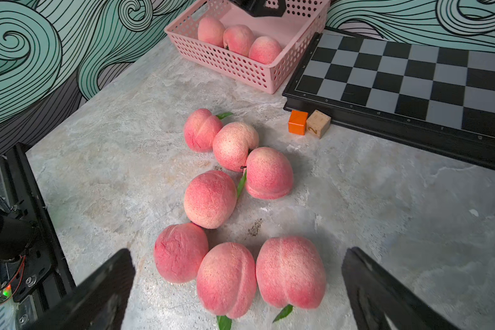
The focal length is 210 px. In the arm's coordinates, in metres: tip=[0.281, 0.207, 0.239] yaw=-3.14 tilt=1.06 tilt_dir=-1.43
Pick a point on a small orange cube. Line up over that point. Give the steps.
Small orange cube: pixel (297, 124)
Going straight down, the gripper lands at: (271, 276)
Error right in the image ~ 0.057 m
Error up in the image ~ 0.214 m
Image right, in the arm's axes = (cos(yaw), sin(yaw)) = (cos(-3.14), sin(-3.14)) = (-1.000, -0.002)
Image up, in the arm's axes = (-sin(yaw), cos(yaw)) = (0.002, -1.000)
Move = error right * image right + error up * image up = 0.057 * (-1.000, -0.002) + 0.214 * (0.002, -1.000) = (-0.057, -0.214) m
New position = tip + move = (0.281, 0.207) + (-0.057, -0.214) = (0.224, -0.007) m
Length of the move = sqrt((-0.057)**2 + (-0.214)**2) = 0.221 m
Lined up before the move (within 0.02 m)? 0.221 >= 0.02, so no
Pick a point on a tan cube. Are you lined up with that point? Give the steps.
Tan cube: pixel (318, 121)
Going straight down, the gripper lands at: (271, 276)
Error right in the image ~ 0.092 m
Error up in the image ~ 0.213 m
Image right, in the arm's axes = (cos(yaw), sin(yaw)) = (cos(-3.14), sin(-3.14)) = (-1.000, -0.002)
Image up, in the arm's axes = (-sin(yaw), cos(yaw)) = (0.002, -1.000)
Move = error right * image right + error up * image up = 0.092 * (-1.000, -0.002) + 0.213 * (0.002, -1.000) = (-0.092, -0.213) m
New position = tip + move = (0.281, 0.207) + (-0.092, -0.213) = (0.189, -0.006) m
Length of the move = sqrt((-0.092)**2 + (-0.213)**2) = 0.232 m
Lined up (within 0.02 m)? 0.232 >= 0.02, so no
